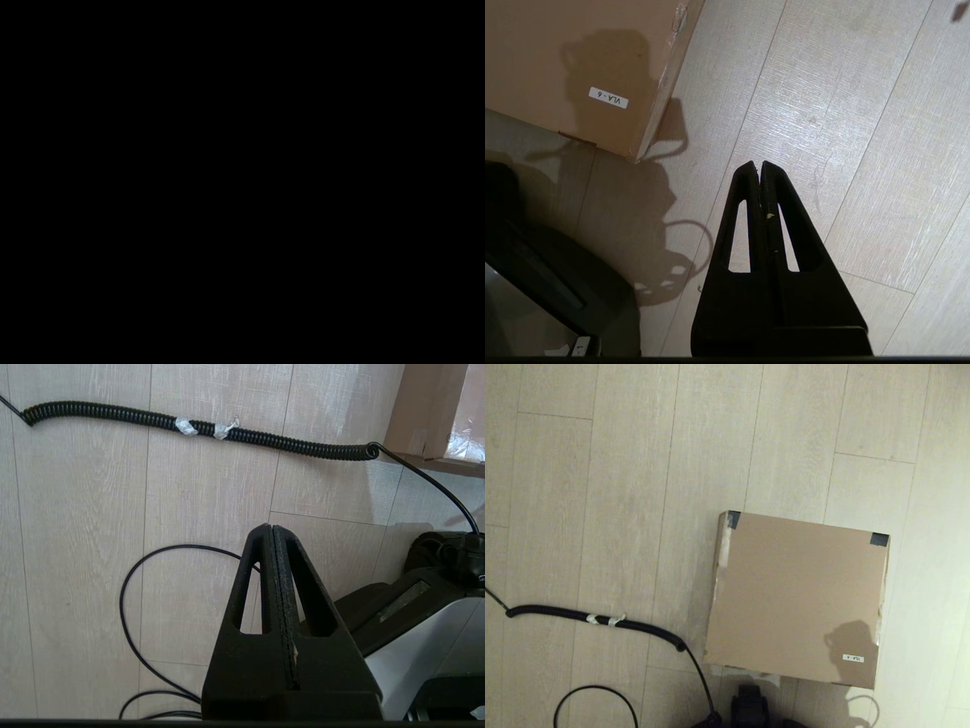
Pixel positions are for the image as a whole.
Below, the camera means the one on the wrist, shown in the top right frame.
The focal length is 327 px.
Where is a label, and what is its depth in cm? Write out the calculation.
Pixel: (608, 98)
Opposite edges: (588, 91), (627, 104)
Size in the image = sqrt((627 - 588)^2 + (104 - 91)^2) = 41 px
Actual size: about 4.1 cm
Distance = focal length * actual size / size in the image = 327 * 4.1 / 41 = 32.7 cm
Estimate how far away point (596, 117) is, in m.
0.333
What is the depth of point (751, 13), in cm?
44.5
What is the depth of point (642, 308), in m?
0.569
